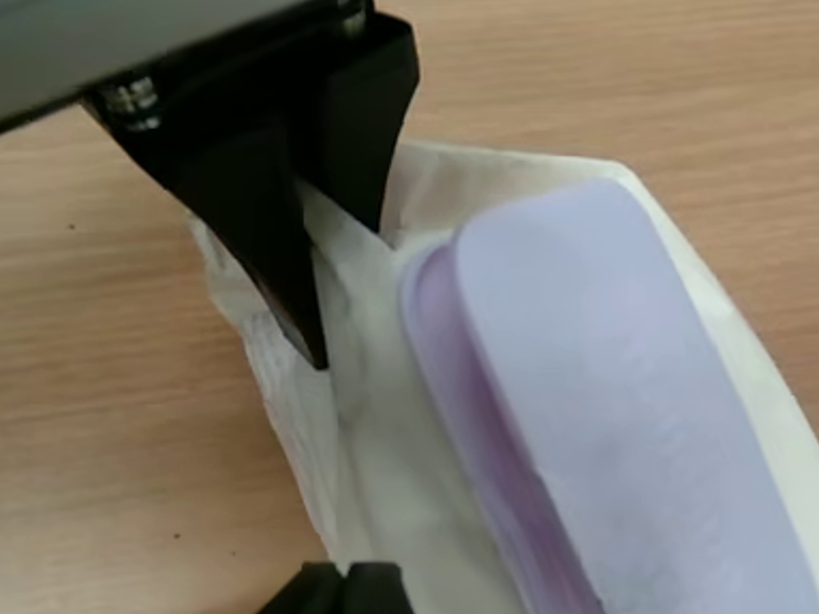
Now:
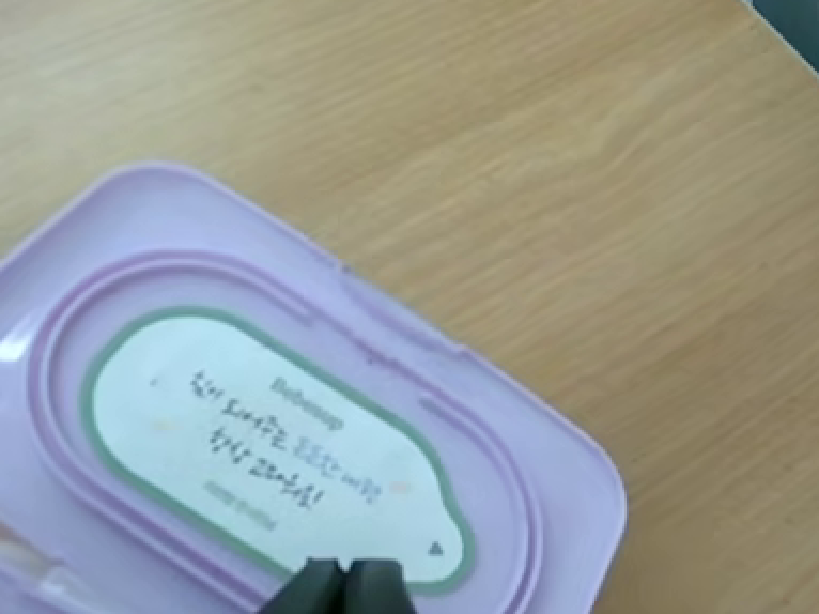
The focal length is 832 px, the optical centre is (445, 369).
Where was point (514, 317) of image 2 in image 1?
out of view
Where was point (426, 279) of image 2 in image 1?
out of view
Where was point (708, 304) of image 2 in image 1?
out of view
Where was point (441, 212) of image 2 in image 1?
out of view
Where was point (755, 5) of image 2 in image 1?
out of view
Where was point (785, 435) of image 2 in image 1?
out of view
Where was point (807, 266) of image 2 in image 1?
out of view
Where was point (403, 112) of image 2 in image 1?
out of view
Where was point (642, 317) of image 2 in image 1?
out of view
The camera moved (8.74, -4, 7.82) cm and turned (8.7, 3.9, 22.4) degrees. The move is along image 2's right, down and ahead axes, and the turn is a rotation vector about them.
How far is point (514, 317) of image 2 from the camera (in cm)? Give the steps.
Same point in image 1: out of view, so can't triangulate
Depth by eye ≈ 21.7 cm
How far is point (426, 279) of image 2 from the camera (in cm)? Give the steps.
Same point in image 1: out of view, so can't triangulate
Depth by eye ≈ 21.8 cm
